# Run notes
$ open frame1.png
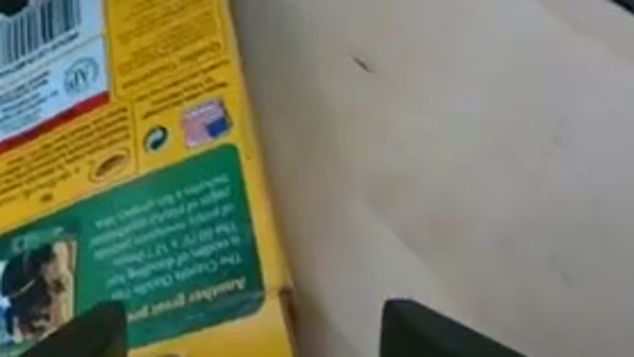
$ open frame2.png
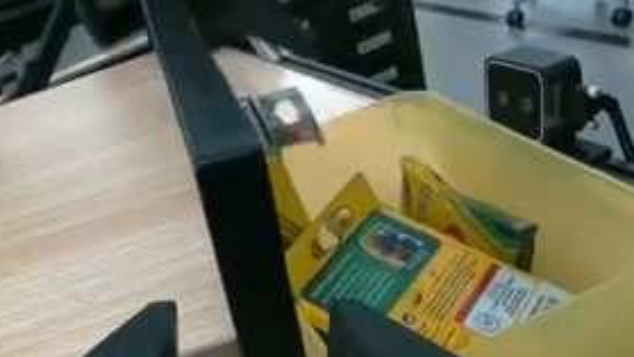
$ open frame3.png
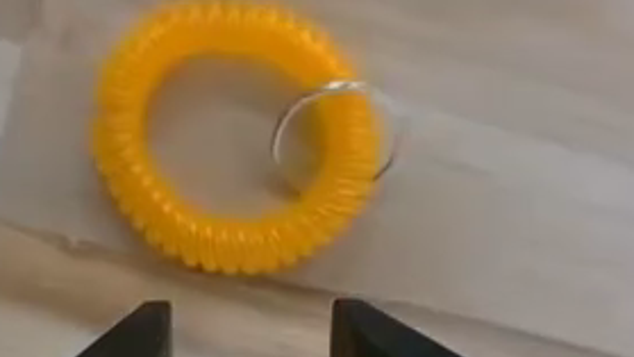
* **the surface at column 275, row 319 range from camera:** 14.6 cm
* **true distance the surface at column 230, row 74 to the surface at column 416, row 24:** 3.7 cm
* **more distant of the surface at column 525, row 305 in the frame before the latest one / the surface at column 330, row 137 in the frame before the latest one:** the surface at column 330, row 137 in the frame before the latest one
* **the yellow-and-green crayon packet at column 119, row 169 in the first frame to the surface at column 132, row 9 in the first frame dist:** 4.2 cm
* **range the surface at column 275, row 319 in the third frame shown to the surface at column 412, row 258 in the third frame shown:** 3.0 cm
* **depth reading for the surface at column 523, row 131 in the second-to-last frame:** 43.1 cm
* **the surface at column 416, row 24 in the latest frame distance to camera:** 14.7 cm
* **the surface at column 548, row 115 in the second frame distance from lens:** 41.6 cm
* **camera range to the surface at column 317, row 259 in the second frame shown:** 33.8 cm
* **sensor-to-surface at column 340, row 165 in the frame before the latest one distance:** 38.1 cm
